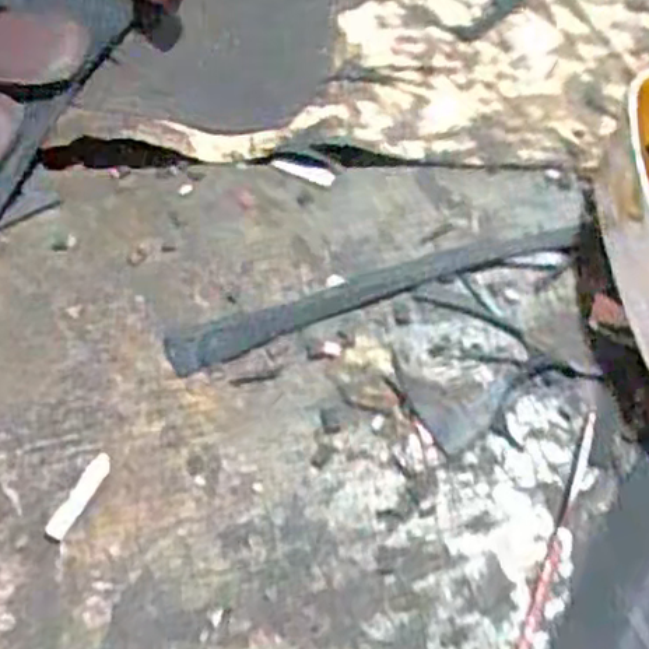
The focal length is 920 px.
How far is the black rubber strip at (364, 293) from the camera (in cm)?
57.6
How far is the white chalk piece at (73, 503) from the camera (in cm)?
50.1
